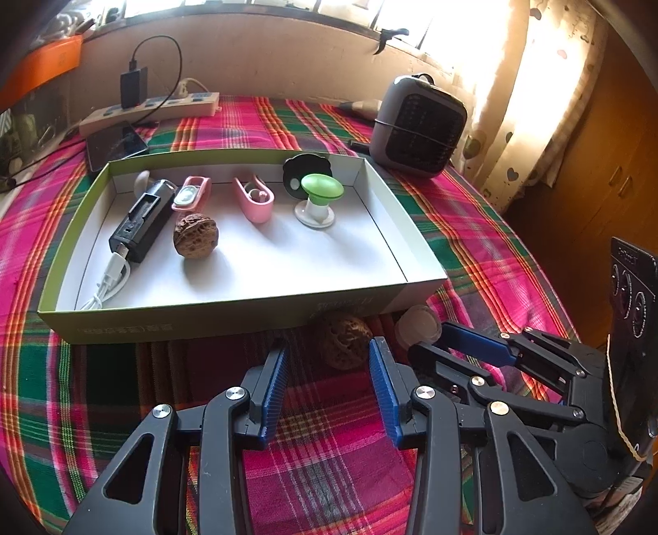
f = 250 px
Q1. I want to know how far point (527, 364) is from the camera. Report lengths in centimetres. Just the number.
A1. 12.2

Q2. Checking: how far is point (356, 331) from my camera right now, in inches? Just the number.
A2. 4.8

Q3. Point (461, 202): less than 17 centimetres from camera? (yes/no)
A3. no

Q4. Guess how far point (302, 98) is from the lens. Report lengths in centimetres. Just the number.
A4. 46.6

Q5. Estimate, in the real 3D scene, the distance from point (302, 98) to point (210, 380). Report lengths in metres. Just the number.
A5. 0.581

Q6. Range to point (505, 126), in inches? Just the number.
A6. 21.2

